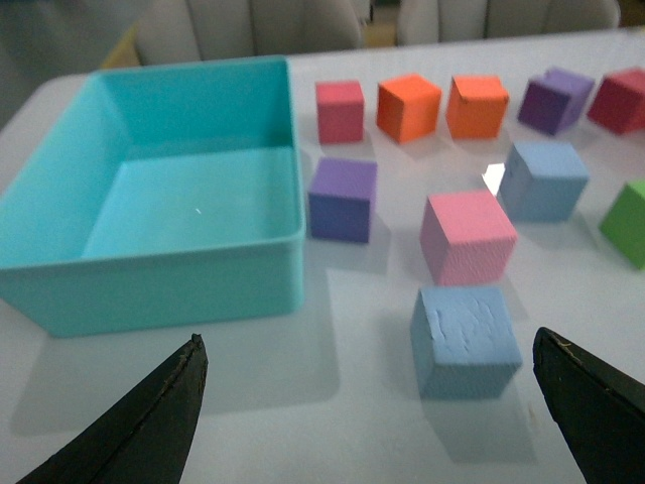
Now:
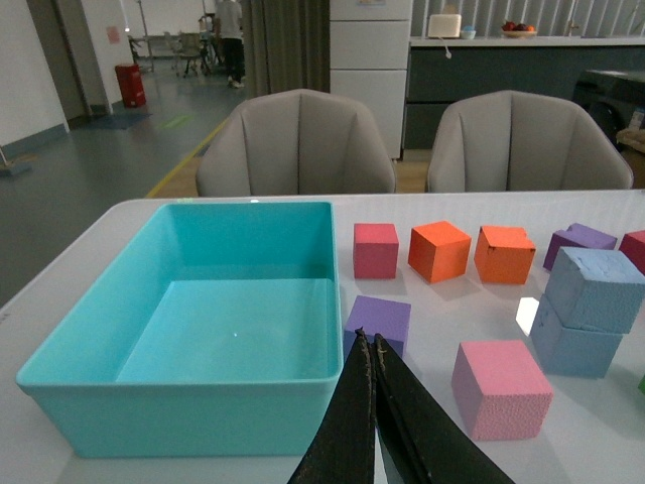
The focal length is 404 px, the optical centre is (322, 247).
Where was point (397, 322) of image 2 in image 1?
[364, 182]
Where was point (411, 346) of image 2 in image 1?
[379, 206]
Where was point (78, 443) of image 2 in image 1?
[47, 325]
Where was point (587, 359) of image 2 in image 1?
[552, 204]
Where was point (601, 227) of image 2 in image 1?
[582, 69]
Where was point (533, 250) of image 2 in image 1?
[507, 100]
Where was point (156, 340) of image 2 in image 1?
[115, 223]
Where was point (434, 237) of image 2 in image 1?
[403, 92]
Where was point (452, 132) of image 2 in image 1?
out of view
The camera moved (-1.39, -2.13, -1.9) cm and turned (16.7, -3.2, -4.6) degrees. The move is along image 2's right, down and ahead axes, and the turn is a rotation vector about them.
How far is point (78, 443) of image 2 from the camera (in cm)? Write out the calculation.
In image 1: (47, 325)
Lens distortion: small
Without the rotation = (47, 325) rotated by (-16.7, 3.2, 4.6) degrees = (44, 428)
Parallax in x = 44 - 78 = -34 px
Pixels from centre = 44 - 322 = -278 px
Depth = (focal length × move right - pixels from centre × move ahead) / parallax = (404 × (-1.39) - (-278) × (-1.9)) / (-34) = (-561.56 - 528.2) / (-34) = -1089.76 / (-34) = 32.1 cm
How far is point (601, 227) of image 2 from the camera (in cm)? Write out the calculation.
In image 1: (582, 69)
Lens distortion: small
Without the rotation = (582, 69) rotated by (-16.7, 3.2, 4.6) degrees = (603, 214)
Parallax in y = 214 - 227 = -13 px
Pixels from centre = 214 - 247 = -33 px
Depth = (focal length × move down - pixels from centre × move ahead) / parallax = (404 × (-2.13) - (-33) × (-1.9)) / (-13) = (-860.52 - 62.7) / (-13) = -923.22 / (-13) = 71.0 cm
